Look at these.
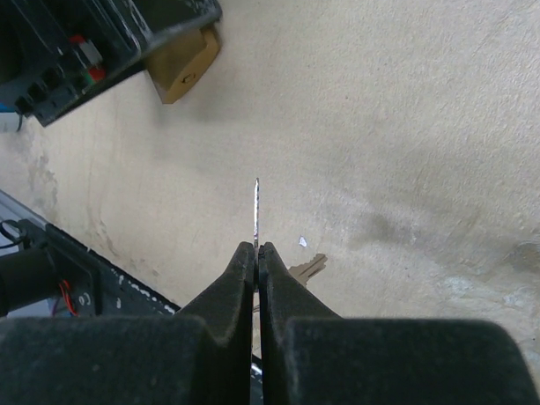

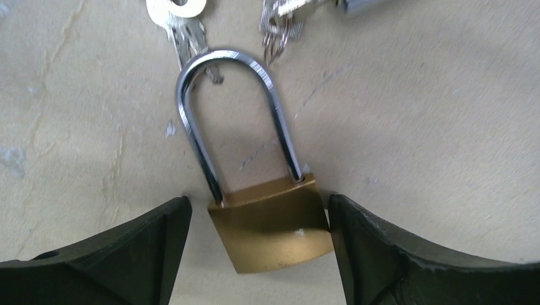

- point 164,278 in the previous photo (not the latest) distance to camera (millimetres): 318
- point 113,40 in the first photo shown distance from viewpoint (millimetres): 159
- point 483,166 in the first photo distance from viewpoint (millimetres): 152
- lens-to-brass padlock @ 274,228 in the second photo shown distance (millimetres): 144
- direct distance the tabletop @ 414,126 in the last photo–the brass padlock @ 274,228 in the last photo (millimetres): 88
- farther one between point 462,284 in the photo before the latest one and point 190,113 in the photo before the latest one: point 190,113 in the photo before the latest one
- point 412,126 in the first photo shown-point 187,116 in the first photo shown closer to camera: point 412,126 in the first photo shown
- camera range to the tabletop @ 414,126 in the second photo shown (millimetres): 136
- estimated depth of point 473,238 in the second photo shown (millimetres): 163
